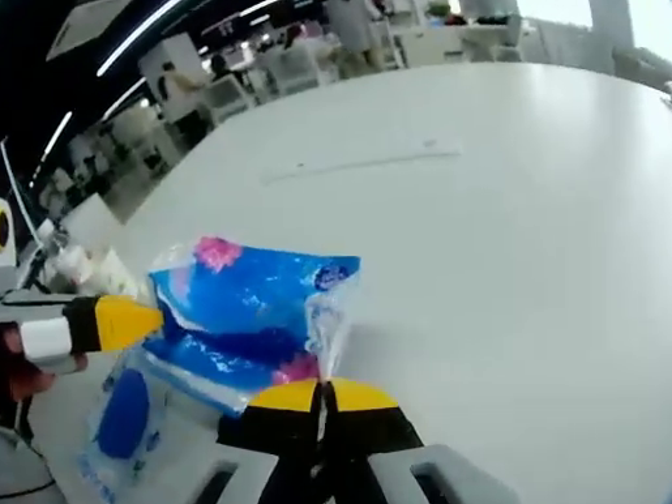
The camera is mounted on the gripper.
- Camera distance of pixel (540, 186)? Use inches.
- It's roughly 9.2 inches from the lens.
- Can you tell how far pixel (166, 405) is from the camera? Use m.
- Close to 0.189 meters.
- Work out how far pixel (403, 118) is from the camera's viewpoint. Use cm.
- Its depth is about 43.5 centimeters.
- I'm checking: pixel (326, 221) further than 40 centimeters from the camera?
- nope
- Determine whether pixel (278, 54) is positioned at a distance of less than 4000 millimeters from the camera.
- yep
